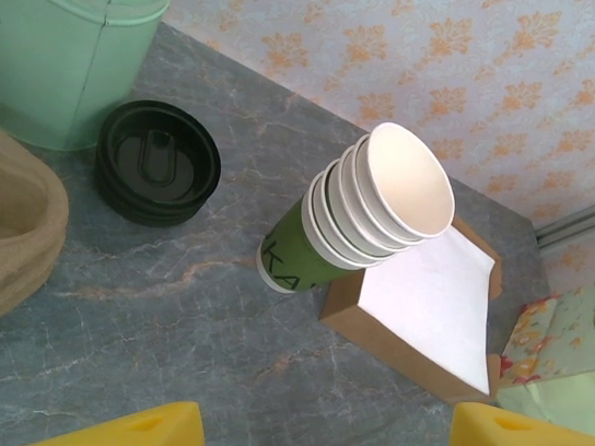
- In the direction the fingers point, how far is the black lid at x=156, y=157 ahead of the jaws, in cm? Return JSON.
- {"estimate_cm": 27}
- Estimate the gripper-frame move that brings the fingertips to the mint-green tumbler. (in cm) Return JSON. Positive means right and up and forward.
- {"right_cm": -17, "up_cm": 7, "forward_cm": 22}
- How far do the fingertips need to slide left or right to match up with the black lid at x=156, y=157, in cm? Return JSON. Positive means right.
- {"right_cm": -13}
